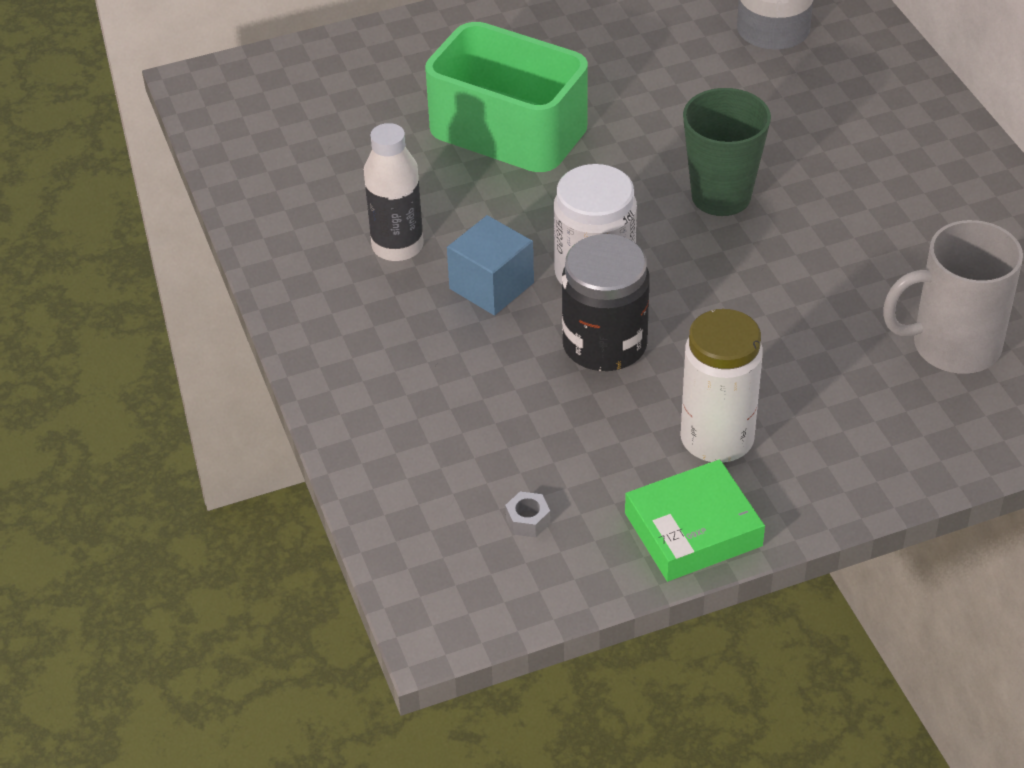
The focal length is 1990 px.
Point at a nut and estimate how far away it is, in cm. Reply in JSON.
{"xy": [526, 505], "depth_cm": 162.7}
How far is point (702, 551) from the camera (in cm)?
157.0
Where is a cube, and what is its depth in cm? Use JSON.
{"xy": [490, 264], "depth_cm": 175.4}
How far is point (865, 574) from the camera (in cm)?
262.3
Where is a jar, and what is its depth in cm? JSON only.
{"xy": [605, 302], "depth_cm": 167.3}
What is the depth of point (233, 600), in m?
2.743
